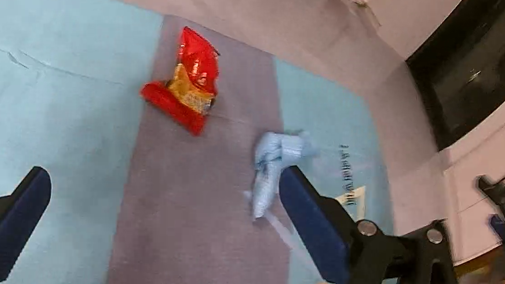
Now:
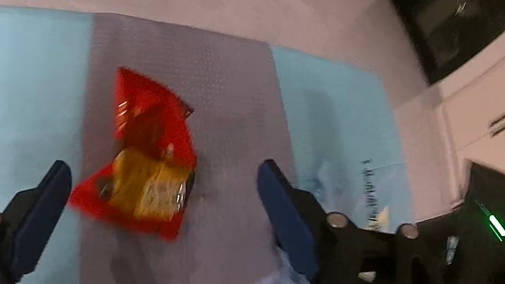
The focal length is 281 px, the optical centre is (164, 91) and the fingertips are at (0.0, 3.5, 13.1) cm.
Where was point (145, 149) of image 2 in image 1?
[189, 75]
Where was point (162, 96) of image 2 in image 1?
[203, 47]
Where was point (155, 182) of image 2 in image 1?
[193, 94]
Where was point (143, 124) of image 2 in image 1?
[190, 60]
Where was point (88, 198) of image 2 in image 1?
[155, 86]
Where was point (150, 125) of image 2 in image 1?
[194, 62]
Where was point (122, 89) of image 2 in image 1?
[183, 37]
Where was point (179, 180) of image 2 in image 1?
[206, 99]
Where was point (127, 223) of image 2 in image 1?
[171, 112]
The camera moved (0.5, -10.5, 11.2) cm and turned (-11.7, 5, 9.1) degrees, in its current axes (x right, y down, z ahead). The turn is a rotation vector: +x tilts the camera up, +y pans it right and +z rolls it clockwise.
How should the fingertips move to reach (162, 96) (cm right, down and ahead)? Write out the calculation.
Same point in image 1: (203, 47)
Lens distortion: small
Without the rotation = (203, 47) rotated by (11.7, -5, -9.1) degrees = (167, -18)
Shift in y = -18 - 96 = -114 px
Pixels from centre = -18 - 91 = -109 px
Depth = (focal length × move down - pixels from centre × move ahead) / shift = (281 × (-10.5) - (-109) × 11.2) / (-114) = (-2950.5 - (-1220.8)) / (-114) = -1729.7 / (-114) = 15.2 cm
Right of the camera = (x - centre x) × depth / focal length = (162 - 164) × 15.2 / 281 = -0.1 cm
Down from the camera = (y - centre y) × depth / focal length = (96 - 91) × 15.2 / 281 = 0.3 cm
Offset = (right, down, depth) - fingertips = (-0.1, 0.3, 15.2) - (0.0, 3.5, 13.1) = (-0.1, -3.2, 2.1) cm
Between the fingers? no
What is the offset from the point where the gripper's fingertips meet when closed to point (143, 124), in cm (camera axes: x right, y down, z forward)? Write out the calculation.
Same point in image 1: (190, 60)
Lens distortion: small
Without the rotation = (190, 60) rotated by (11.7, -5, -9.1) degrees = (156, -2)
Shift in y = -2 - 124 = -126 px
Pixels from centre = -2 - 91 = -93 px
Depth = (focal length × move down - pixels from centre × move ahead) / shift = (281 × (-10.5) - (-93) × 11.2) / (-126) = (-2950.5 - (-1041.6)) / (-126) = -1908.9 / (-126) = 15.2 cm
Right of the camera = (x - centre x) × depth / focal length = (143 - 164) × 15.2 / 281 = -1.1 cm
Down from the camera = (y - centre y) × depth / focal length = (124 - 91) × 15.2 / 281 = 1.8 cm
Offset = (right, down, depth) - fingertips = (-1.1, 1.8, 15.2) - (0.0, 3.5, 13.1) = (-1.1, -1.7, 2.1) cm
Between the fingers? no
